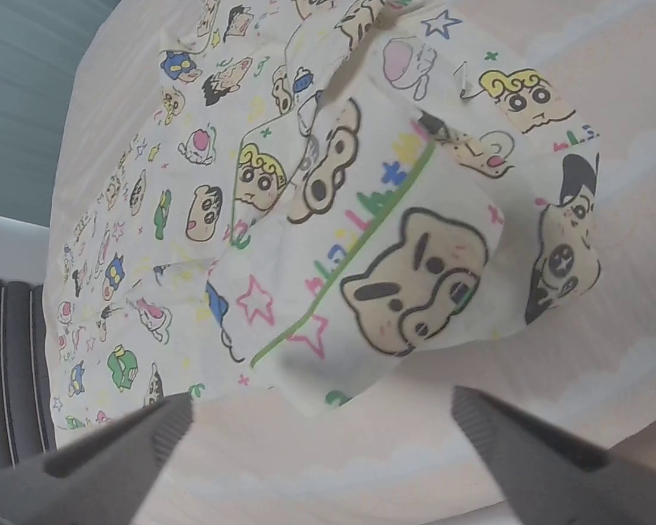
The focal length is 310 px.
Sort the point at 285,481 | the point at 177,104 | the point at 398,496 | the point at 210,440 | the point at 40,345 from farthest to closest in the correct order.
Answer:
1. the point at 40,345
2. the point at 177,104
3. the point at 210,440
4. the point at 285,481
5. the point at 398,496

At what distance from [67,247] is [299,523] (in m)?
0.52

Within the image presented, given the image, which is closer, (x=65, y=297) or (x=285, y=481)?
(x=285, y=481)

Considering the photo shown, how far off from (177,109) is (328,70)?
0.21m

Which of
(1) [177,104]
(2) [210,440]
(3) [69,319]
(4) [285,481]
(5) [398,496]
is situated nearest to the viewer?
(5) [398,496]

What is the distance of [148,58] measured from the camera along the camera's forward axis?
0.40 m

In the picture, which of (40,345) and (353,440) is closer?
(353,440)

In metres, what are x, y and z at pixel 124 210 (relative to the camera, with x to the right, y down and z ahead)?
(-0.243, -0.060, 0.323)

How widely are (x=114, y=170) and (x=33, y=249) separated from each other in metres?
2.12

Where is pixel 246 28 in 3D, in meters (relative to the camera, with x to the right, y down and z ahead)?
(-0.074, -0.215, 0.234)

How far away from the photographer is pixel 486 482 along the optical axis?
0.415 ft

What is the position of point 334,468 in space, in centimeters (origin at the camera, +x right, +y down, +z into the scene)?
(0.5, 11.4, 15.5)

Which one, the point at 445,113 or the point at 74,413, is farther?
the point at 74,413

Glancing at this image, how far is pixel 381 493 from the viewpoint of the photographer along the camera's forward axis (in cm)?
14.5

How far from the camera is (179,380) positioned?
208 mm

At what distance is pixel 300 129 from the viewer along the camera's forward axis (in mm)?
190

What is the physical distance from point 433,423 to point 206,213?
0.21 m

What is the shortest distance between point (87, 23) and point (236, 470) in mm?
1697

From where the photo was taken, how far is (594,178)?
10.7 cm

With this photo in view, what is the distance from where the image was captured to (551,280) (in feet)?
0.33

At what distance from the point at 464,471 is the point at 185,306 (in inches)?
8.03

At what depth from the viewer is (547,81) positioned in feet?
0.41

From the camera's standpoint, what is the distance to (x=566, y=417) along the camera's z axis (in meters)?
0.11
